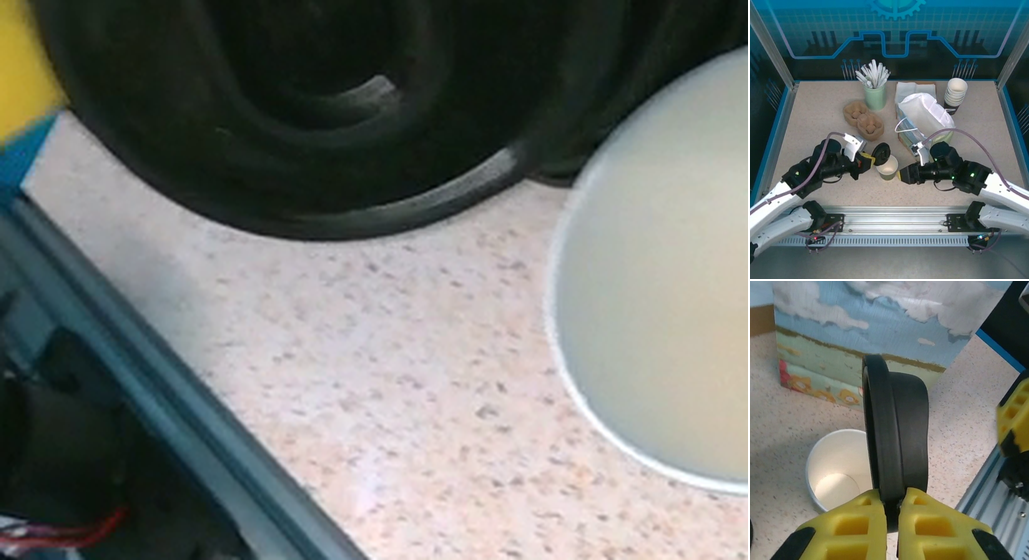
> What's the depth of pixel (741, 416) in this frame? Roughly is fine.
Maybe 27 centimetres.
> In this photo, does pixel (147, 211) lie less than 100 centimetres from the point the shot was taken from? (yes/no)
Yes.
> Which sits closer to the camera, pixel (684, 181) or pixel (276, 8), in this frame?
Pixel (276, 8) is closer.
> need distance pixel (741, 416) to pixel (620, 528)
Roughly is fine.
Just about 5 centimetres.
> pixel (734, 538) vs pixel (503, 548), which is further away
Pixel (503, 548) is further.
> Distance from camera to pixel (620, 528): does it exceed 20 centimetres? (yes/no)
Yes.
